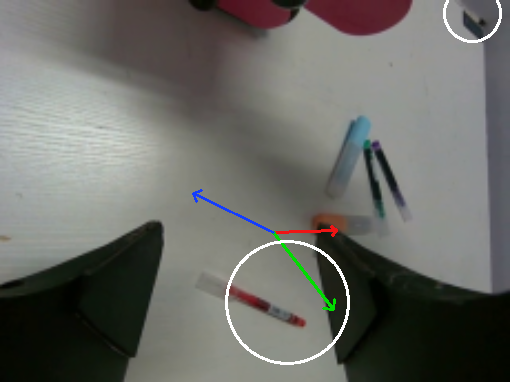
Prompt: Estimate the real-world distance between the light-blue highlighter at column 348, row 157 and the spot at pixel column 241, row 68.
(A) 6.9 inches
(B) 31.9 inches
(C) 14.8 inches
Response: (A)

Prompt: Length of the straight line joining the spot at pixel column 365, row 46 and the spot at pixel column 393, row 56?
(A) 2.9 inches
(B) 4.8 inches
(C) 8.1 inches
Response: (A)

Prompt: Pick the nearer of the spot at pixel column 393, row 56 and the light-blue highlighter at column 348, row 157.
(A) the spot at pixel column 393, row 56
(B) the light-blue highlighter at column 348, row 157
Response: (B)

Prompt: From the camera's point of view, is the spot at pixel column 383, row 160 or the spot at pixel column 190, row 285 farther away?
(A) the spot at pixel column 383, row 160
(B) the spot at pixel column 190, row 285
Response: (A)

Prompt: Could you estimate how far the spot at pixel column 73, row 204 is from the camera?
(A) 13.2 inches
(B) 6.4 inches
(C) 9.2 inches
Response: (C)

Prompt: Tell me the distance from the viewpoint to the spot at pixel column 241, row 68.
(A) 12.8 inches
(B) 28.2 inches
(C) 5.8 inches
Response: (A)

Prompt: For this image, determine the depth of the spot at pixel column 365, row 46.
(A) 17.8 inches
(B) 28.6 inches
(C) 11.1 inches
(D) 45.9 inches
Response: (A)

